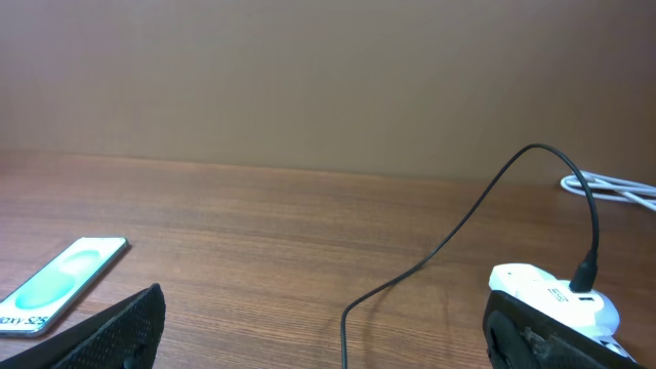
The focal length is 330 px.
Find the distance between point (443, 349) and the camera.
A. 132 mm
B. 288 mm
B
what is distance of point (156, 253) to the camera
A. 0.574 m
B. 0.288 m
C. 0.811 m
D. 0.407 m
D
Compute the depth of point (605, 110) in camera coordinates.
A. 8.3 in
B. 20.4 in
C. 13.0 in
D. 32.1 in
B
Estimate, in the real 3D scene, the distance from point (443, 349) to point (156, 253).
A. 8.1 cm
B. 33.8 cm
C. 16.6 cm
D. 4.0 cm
B
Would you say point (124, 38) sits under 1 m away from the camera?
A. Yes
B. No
A
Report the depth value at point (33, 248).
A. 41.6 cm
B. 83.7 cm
A
